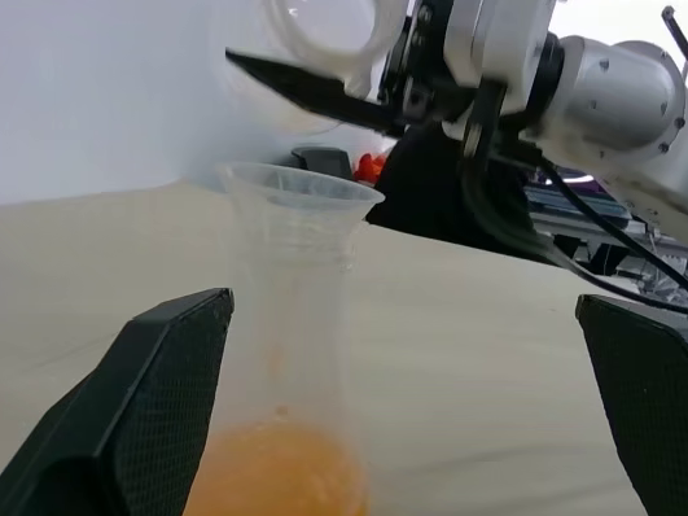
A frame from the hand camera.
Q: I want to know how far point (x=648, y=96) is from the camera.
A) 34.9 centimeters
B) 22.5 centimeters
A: B
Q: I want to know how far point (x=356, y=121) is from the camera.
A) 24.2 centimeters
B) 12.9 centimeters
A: A
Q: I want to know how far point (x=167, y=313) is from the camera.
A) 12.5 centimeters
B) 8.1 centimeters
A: B
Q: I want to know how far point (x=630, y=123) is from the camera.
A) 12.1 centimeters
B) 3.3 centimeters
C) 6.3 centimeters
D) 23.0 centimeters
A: D
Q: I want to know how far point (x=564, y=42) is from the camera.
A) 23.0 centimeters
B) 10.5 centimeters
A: A
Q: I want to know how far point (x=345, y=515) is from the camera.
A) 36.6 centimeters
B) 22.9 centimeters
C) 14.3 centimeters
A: B
